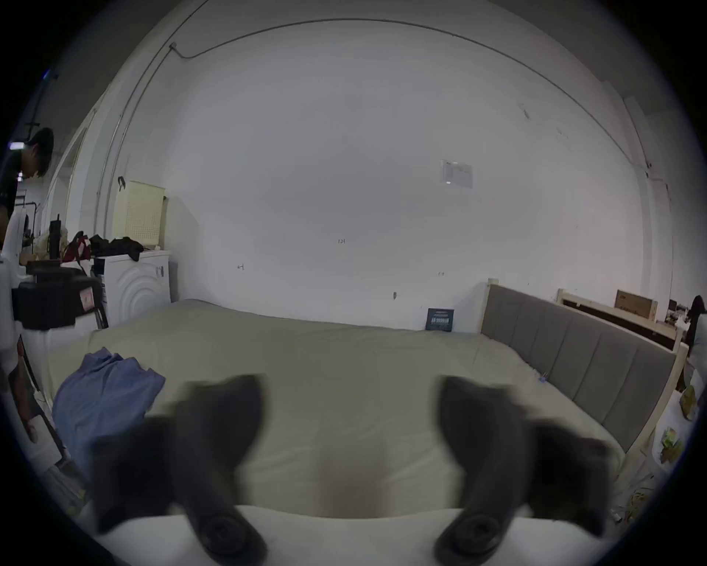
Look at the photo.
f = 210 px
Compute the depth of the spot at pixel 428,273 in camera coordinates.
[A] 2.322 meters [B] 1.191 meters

B

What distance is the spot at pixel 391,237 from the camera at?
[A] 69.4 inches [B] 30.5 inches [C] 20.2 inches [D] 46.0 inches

D

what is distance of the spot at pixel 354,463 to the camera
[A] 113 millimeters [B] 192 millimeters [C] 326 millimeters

C

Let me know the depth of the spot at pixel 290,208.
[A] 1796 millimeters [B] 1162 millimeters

B

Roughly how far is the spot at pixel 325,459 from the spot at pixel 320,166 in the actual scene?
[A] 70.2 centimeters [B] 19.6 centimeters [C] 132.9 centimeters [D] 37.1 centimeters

C

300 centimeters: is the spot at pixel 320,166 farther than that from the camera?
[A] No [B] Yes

A

